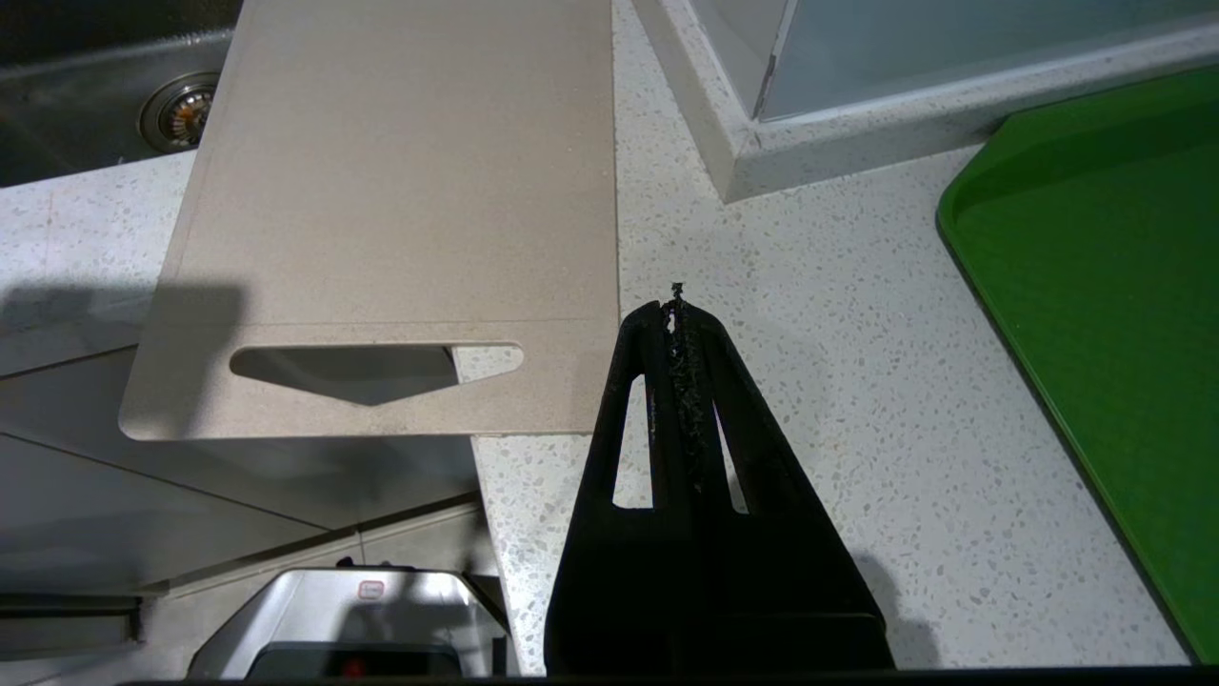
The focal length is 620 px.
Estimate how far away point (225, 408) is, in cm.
30.9
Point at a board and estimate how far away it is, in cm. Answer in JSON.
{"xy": [410, 190], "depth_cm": 36.1}
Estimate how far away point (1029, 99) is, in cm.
35.3
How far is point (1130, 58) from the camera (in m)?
0.361
